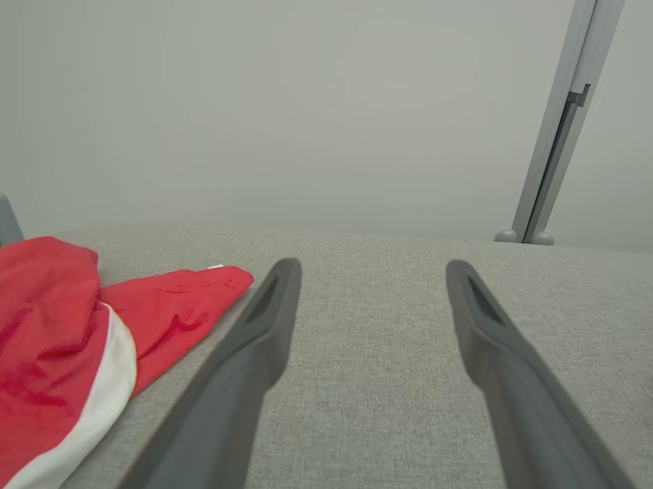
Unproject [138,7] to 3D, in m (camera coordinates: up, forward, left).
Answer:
(0.351, 0.597, 0.277)

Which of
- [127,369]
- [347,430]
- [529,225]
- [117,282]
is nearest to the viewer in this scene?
[347,430]

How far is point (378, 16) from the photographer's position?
54.5cm

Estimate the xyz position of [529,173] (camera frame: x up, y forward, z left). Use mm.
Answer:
(124, 616, -348)

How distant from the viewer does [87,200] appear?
781 mm

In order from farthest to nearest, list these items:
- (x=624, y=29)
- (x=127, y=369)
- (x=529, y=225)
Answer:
(x=529, y=225) → (x=624, y=29) → (x=127, y=369)

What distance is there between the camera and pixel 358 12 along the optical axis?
0.548 m

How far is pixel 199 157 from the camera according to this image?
70.0 cm

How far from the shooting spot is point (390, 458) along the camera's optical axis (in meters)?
0.184

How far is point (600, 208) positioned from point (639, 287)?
0.398 meters

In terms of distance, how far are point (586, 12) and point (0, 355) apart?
2.363 ft

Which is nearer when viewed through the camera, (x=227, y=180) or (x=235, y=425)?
(x=235, y=425)

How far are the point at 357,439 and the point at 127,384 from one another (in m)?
0.128

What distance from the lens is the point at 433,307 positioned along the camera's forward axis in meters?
0.284

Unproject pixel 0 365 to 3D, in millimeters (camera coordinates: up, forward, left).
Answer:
(-59, 204, 159)

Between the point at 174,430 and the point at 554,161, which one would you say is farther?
the point at 554,161

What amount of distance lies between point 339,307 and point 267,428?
0.105 metres

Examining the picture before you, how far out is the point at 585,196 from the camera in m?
0.621

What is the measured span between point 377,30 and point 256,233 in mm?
366

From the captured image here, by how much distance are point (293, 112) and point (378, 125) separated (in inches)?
5.45

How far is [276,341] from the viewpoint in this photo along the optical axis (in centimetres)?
8.3

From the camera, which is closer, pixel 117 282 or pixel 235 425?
pixel 235 425

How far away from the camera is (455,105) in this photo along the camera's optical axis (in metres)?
0.585
